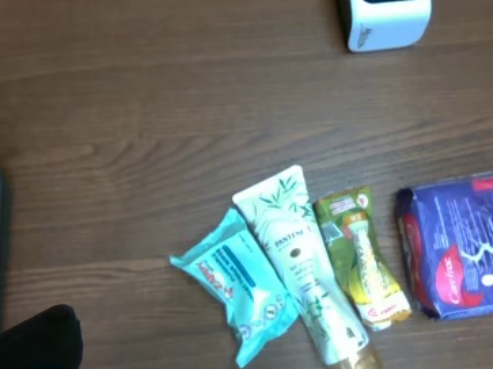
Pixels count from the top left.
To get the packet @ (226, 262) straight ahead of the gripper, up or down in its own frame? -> The gripper should go down.
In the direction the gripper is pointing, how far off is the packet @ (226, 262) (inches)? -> I'd say 10.5 in.
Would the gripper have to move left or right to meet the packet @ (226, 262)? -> Confirmed: left.
